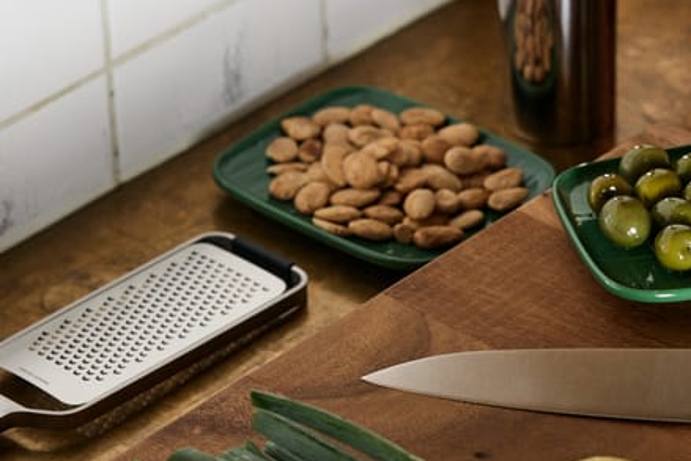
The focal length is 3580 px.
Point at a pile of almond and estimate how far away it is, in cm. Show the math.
Position in the image: (392, 175)
Edges: (268, 158), (526, 192)
Size in pixels = √((526 − 268)² + (192 − 158)²) = 260 px
Actual size ≈ 13.3 cm
Distance from the camera = focal length × actual size ÷ size in pixels = 3580 × 13.3 ÷ 260 = 183.1 cm
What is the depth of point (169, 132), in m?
1.89
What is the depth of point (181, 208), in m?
1.86
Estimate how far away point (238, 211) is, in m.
1.86
